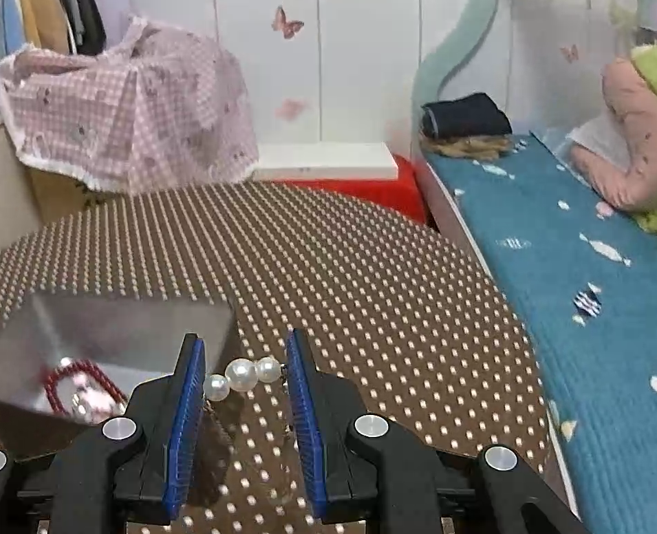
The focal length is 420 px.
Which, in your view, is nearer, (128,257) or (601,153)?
(128,257)

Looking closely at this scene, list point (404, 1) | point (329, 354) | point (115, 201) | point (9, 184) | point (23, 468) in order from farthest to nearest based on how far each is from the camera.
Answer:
1. point (404, 1)
2. point (9, 184)
3. point (115, 201)
4. point (329, 354)
5. point (23, 468)

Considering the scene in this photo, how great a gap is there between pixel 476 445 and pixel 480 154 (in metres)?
1.404

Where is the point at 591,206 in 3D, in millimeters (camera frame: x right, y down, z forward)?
(866, -176, 1179)

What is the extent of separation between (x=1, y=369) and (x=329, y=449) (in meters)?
0.233

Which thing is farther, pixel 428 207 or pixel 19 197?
pixel 428 207

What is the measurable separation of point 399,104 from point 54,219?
1.383 m

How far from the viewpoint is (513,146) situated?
1589 millimetres

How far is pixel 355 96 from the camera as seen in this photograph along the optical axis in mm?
1651

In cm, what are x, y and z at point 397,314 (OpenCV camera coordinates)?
(5.6, 3.8, 33.7)

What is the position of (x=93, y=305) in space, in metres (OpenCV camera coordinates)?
(-0.148, 0.026, 0.241)

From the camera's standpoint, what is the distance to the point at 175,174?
41.14 inches

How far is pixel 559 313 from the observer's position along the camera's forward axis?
2.552 ft

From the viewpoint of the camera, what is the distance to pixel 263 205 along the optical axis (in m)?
0.495

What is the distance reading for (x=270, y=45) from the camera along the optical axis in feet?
4.970

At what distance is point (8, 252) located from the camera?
0.403 meters

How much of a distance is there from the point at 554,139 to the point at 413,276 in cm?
158.3

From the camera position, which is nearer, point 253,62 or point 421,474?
point 421,474

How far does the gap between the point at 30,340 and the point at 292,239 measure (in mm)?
268

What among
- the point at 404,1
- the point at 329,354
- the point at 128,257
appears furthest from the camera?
the point at 404,1

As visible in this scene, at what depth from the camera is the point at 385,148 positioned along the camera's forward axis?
5.503 feet

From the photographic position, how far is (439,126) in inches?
56.68

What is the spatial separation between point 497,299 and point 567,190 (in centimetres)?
118.2
